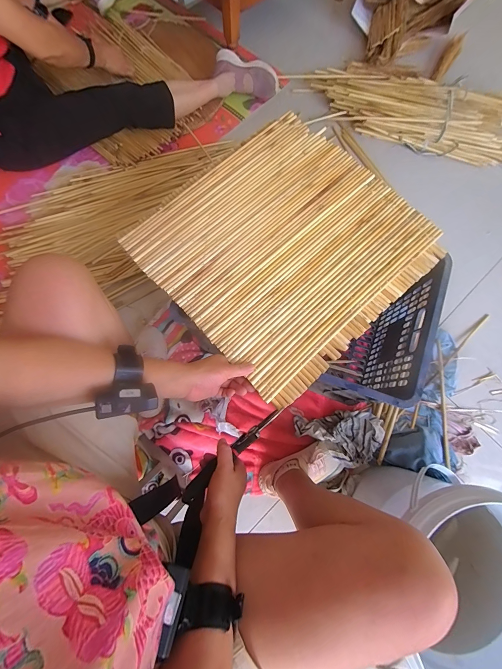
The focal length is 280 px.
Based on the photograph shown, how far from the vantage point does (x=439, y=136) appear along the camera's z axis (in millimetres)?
978

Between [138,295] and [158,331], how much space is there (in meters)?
0.134

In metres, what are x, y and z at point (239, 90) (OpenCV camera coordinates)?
(-0.042, -0.886, 1.021)

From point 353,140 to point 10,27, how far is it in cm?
102.9

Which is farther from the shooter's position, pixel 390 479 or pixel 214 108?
pixel 214 108

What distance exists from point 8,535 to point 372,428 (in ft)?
2.242

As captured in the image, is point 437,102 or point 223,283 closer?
point 223,283

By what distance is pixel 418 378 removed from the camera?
20.33 inches

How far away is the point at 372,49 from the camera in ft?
3.469

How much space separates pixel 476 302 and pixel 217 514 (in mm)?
963

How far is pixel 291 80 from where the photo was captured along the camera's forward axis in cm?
109.9

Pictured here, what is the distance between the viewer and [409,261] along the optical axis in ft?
1.804

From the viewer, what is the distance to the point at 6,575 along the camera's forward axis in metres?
0.184

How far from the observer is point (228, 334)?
51.5 centimetres

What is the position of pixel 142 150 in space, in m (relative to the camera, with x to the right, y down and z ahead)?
(-0.372, -0.630, 0.960)

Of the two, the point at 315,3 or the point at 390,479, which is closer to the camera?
the point at 390,479

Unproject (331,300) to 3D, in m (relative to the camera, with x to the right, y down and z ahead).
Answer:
(0.152, -0.064, 0.529)

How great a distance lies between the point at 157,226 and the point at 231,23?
0.962 metres

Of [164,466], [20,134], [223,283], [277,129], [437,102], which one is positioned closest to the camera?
[223,283]

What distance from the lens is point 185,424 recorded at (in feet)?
2.401

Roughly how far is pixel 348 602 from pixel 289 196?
639 millimetres

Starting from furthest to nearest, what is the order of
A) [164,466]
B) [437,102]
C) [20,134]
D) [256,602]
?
[437,102]
[20,134]
[164,466]
[256,602]

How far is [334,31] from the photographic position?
4.510ft
